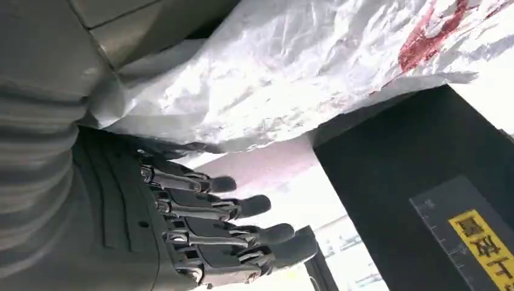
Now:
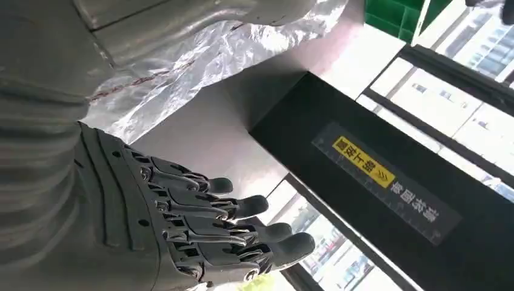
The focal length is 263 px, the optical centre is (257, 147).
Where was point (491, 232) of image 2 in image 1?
out of view
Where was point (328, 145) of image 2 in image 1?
[441, 217]
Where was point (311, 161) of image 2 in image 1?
[399, 231]
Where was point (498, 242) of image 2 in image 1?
out of view
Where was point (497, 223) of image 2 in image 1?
out of view
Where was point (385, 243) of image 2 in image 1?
out of view
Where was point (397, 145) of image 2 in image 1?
out of view
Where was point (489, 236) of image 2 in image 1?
out of view
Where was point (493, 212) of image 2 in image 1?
out of view
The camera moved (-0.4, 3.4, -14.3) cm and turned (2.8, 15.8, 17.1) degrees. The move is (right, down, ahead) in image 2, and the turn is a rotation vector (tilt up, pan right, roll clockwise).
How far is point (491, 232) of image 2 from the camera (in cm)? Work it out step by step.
In image 1: out of view, so can't triangulate
Estimated depth ~ 29.7 cm
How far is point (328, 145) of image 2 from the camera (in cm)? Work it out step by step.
In image 1: (441, 217)
Lens distortion: small
With the camera's turn undone = (441, 217) rotated by (-2.8, -15.8, -17.1) degrees = (362, 180)
Shift in y = 180 - 145 = 35 px
Pixels from centre = 180 - 147 = 33 px
Depth = (focal length * move down - pixels from centre * move ahead) / shift = (263 * 3.4 - 33 * (-14.3)) / 35 = (894.2 - (-471.9)) / 35 = 1366.1 / 35 = 39.0 cm
